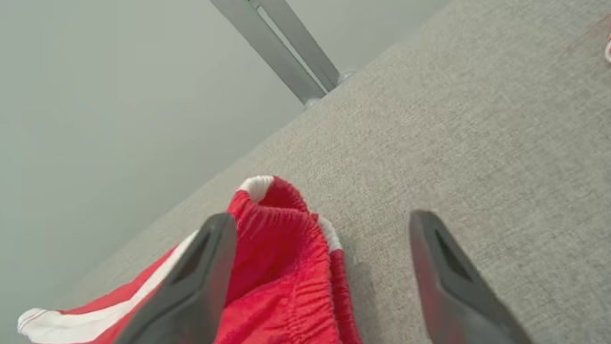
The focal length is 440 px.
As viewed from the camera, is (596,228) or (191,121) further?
(191,121)

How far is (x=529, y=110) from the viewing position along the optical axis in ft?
0.65

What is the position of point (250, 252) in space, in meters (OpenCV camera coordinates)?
(-0.022, 0.032, 0.171)

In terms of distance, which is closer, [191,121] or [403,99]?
[403,99]

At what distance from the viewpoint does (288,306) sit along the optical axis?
0.16m

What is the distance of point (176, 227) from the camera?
0.38 m

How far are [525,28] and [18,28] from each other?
60.6 centimetres

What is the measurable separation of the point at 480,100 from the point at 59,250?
0.80 m

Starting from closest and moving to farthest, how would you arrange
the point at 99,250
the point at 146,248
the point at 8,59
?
the point at 146,248 < the point at 8,59 < the point at 99,250

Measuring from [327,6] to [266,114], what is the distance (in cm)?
18.1

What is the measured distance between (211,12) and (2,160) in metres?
0.41

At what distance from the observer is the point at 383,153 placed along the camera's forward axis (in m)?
0.24

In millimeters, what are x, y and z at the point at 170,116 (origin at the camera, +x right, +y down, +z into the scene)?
(-206, -84, 663)

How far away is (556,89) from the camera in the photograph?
0.20m

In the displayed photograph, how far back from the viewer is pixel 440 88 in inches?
9.96

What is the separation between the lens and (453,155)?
0.21m

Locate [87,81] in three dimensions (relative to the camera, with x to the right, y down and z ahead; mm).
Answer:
(-310, -128, 620)

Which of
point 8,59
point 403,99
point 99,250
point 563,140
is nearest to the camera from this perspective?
point 563,140

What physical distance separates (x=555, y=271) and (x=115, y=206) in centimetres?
72.9

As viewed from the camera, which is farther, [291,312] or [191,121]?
[191,121]

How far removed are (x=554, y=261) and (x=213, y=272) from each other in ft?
0.39

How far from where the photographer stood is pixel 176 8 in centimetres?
58.0

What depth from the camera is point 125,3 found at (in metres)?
0.57
